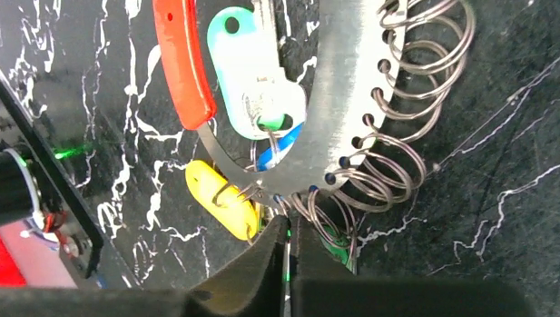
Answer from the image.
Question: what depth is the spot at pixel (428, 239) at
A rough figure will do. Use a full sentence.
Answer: The spot at pixel (428, 239) is at a depth of 122 millimetres.

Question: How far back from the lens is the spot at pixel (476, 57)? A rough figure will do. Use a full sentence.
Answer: The spot at pixel (476, 57) has a depth from the camera of 100 millimetres.

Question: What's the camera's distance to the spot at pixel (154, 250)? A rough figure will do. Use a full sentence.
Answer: The estimated depth of the spot at pixel (154, 250) from the camera is 261 millimetres.

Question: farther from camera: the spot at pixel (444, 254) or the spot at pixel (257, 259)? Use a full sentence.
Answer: Of the spot at pixel (444, 254) and the spot at pixel (257, 259), the camera is farther from the spot at pixel (444, 254).

